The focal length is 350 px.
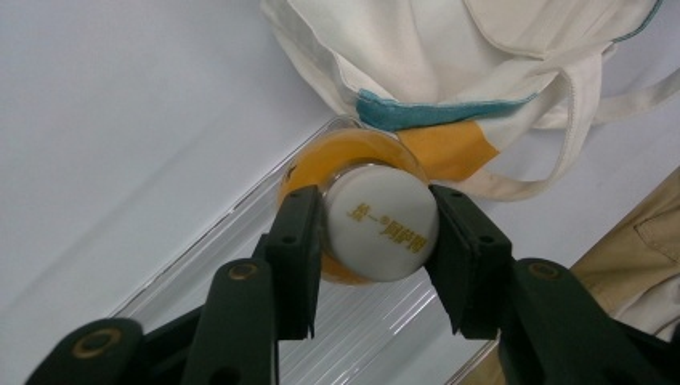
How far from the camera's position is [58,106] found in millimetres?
231

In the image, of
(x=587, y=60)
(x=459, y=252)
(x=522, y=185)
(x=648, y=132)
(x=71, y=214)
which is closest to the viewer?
(x=459, y=252)

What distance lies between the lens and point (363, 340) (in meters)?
0.264

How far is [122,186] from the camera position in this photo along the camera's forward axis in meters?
0.239

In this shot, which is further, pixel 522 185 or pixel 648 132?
pixel 648 132

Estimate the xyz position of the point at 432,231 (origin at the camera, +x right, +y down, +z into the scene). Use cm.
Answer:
(2.5, 1.1, 9.3)

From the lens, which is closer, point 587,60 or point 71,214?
point 587,60

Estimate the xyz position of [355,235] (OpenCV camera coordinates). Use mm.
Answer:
(4, 11, 91)

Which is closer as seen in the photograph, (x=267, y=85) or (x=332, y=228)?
(x=332, y=228)

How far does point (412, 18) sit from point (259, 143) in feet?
0.428

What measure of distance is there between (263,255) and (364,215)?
29mm

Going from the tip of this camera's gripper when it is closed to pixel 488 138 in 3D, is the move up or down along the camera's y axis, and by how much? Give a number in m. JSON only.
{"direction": "up", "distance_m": 0.035}

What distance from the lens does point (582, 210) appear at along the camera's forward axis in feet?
0.921

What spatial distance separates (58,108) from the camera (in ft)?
0.757

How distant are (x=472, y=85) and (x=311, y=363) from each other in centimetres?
22.5

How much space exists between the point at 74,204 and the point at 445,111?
247 mm

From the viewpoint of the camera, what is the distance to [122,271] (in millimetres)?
242

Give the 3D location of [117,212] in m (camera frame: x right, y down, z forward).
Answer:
(-0.153, 0.014, 0.240)

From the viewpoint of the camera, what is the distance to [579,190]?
10.99 inches

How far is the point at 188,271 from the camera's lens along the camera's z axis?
24.8cm

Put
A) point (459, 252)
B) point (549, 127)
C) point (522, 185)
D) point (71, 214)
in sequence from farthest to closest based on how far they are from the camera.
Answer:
point (549, 127)
point (71, 214)
point (522, 185)
point (459, 252)

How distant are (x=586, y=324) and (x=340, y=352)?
0.766 feet

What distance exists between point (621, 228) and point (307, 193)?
1.431 ft

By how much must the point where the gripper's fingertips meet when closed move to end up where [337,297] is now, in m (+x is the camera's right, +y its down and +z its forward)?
(-0.011, 0.073, 0.148)

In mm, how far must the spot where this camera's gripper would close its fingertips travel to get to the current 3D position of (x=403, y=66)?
110

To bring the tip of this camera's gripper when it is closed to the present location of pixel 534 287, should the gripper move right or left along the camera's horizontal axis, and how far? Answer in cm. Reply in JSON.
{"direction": "right", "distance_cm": 2.6}

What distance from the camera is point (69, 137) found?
0.233 metres
